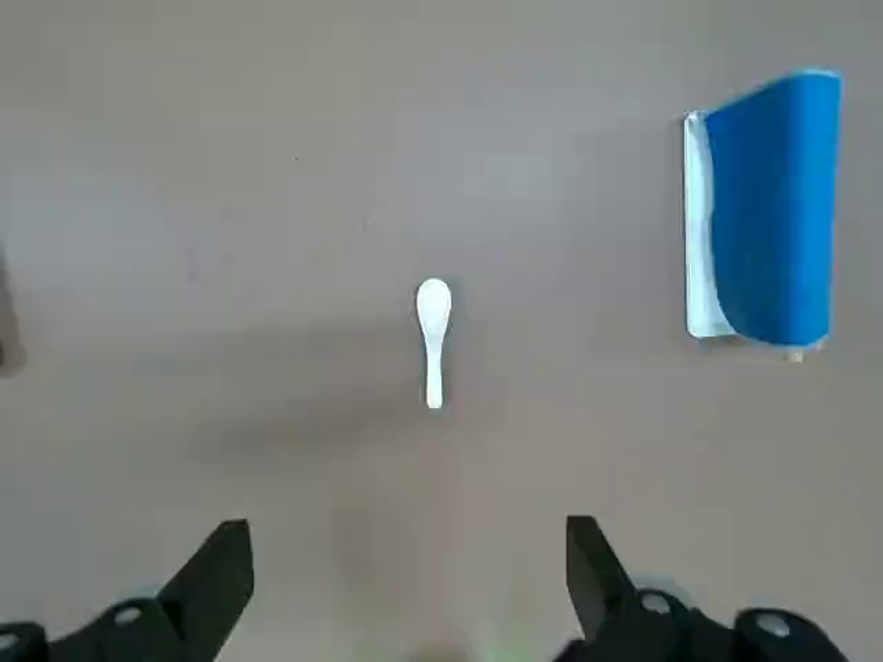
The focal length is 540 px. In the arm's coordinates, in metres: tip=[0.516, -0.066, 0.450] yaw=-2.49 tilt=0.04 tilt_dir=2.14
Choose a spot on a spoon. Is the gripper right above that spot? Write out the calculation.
Spoon: at (433, 342)
Going straight down, the gripper lands at: (438, 321)
Offset right in the image ~ -0.005 m
Offset up in the image ~ -0.024 m
Image right, in the arm's axes = (cos(yaw), sin(yaw)) = (cos(-2.49), sin(-2.49)) = (-0.795, -0.606)
Image up, in the arm's axes = (-sin(yaw), cos(yaw)) = (0.606, -0.795)
Move = offset right * image right + offset up * image up = -0.005 * (-0.795, -0.606) + (-0.024) * (0.606, -0.795) = (-0.011, 0.022) m
New position = tip + move = (0.516, -0.066) + (-0.011, 0.022) = (0.505, -0.044) m
Length of the move = sqrt((-0.011)**2 + 0.022**2) = 0.025 m
Lined up (within 0.02 m)? 0.025 >= 0.02, so no
